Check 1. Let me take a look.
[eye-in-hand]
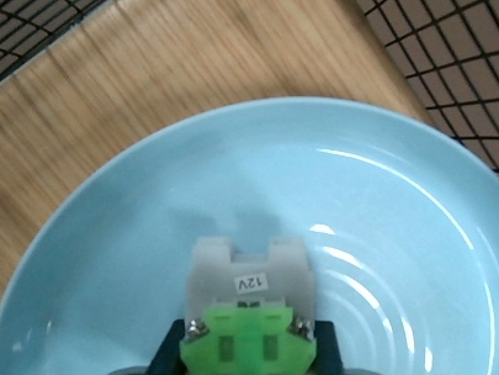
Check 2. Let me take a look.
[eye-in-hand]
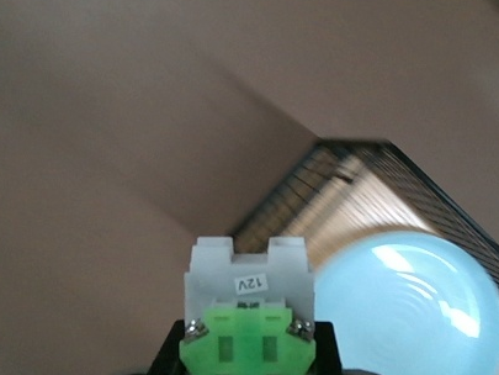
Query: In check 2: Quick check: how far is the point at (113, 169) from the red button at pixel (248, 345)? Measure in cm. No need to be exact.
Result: It comes to 45 centimetres.
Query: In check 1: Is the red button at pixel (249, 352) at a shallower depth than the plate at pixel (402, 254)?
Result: yes
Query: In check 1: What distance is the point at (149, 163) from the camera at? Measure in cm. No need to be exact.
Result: 14 centimetres.
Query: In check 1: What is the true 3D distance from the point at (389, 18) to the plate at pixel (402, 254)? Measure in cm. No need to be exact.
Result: I get 8 centimetres.
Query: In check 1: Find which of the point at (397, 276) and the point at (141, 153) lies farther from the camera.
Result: The point at (397, 276), by depth.
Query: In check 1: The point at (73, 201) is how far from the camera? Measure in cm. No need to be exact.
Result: Approximately 13 centimetres.
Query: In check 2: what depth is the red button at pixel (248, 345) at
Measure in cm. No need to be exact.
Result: I'd say 13 centimetres.
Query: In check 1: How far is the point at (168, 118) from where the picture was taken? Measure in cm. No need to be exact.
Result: Looks like 15 centimetres.
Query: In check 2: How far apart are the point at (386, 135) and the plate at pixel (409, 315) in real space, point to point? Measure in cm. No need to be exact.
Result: ~23 centimetres
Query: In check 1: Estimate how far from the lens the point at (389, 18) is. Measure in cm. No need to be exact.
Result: 15 centimetres, roughly.
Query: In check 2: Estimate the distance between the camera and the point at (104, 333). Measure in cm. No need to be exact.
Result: The point at (104, 333) sits about 57 centimetres away.
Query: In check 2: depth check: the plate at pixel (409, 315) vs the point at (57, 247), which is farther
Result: the point at (57, 247)
